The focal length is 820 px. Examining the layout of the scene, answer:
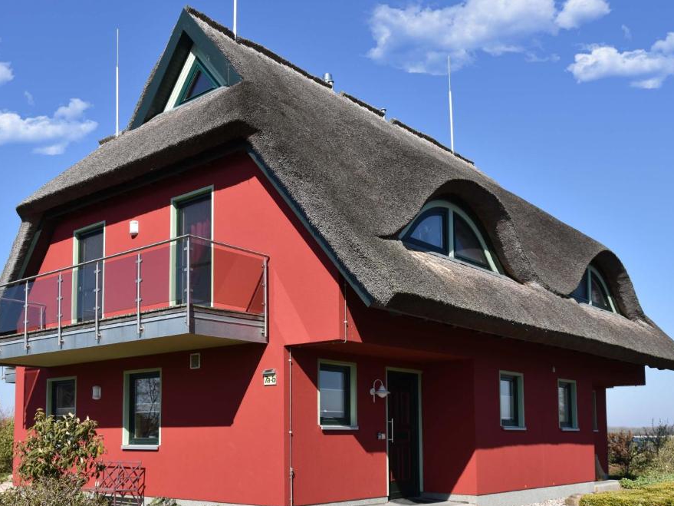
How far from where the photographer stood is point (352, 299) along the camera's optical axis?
41.9ft

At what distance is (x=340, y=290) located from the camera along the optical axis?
1258 centimetres

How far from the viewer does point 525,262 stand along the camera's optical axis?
56.9 ft

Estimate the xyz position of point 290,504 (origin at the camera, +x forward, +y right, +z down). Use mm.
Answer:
(12578, -717, 3852)

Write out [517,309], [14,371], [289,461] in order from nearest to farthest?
[289,461] → [517,309] → [14,371]

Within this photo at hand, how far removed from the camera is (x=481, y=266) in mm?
17135

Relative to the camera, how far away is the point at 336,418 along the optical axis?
45.6ft

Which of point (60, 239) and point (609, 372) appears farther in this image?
point (609, 372)

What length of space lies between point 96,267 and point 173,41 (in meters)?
5.31

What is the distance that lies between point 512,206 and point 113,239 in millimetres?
9586

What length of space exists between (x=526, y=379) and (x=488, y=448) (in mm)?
2436

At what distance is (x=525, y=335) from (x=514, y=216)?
466cm

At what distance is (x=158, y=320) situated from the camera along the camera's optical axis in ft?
41.9

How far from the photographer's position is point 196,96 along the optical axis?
17028mm

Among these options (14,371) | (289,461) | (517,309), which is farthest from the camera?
(14,371)

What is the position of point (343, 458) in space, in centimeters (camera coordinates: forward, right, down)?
(1371, 12, 344)

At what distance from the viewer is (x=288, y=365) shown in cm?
1299

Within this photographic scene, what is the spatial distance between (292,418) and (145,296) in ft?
10.1

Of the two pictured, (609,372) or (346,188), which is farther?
(609,372)

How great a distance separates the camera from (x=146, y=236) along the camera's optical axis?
1578 cm

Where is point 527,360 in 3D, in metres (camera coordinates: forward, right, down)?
(17.81, 4.17, 2.35)

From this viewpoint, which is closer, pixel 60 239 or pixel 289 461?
pixel 289 461

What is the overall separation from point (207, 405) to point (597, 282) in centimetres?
1296
